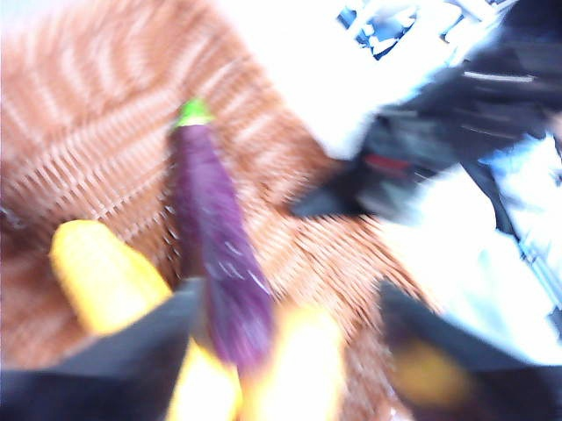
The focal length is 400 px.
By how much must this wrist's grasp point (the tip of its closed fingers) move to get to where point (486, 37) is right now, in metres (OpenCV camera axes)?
(0.114, -0.127, 0.097)

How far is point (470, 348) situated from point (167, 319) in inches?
2.71

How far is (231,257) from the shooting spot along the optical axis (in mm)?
219

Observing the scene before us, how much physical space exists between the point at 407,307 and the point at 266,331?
109 mm

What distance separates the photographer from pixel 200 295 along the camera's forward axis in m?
0.117

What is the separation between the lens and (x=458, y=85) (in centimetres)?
23.2

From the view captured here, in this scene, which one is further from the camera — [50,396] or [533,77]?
[533,77]

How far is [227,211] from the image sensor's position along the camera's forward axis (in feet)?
0.771

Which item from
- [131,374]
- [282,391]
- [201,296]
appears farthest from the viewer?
[282,391]

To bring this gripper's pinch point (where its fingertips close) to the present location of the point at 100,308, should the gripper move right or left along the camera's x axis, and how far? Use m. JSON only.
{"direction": "left", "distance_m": 0.101}

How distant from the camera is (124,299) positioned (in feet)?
0.730

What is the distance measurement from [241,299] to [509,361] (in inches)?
5.84

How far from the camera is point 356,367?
0.260 feet

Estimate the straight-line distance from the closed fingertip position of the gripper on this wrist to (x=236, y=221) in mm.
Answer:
107

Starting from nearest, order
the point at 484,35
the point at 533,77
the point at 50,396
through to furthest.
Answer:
the point at 50,396, the point at 533,77, the point at 484,35

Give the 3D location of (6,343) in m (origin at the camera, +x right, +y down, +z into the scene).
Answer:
(-0.149, 0.070, 0.211)

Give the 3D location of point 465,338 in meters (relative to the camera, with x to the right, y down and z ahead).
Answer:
(0.039, 0.028, 0.088)

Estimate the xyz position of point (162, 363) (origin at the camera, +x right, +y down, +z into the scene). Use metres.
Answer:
(-0.027, 0.033, 0.088)

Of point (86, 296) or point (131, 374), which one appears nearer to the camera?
point (131, 374)

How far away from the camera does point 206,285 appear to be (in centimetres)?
21.0

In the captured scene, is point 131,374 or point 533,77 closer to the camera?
point 131,374

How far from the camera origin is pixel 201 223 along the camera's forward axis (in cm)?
23.1

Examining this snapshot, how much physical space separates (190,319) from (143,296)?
13.8cm

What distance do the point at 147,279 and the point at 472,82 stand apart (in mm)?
220

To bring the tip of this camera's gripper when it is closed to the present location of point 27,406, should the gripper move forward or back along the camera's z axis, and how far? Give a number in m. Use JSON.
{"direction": "back", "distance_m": 0.081}

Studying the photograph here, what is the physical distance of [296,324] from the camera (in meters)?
0.207
